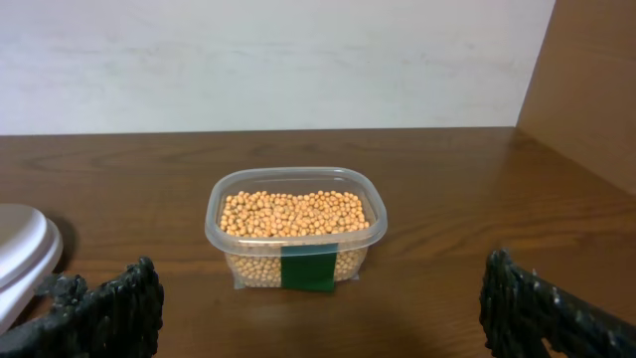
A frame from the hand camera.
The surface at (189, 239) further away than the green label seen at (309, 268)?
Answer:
yes
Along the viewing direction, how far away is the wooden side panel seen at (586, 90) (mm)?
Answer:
546 mm
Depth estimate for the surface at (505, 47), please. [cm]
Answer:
60.7 cm
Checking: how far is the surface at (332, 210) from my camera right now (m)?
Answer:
0.316 m
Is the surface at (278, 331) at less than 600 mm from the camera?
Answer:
yes
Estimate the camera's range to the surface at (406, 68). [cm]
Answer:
59.6 cm
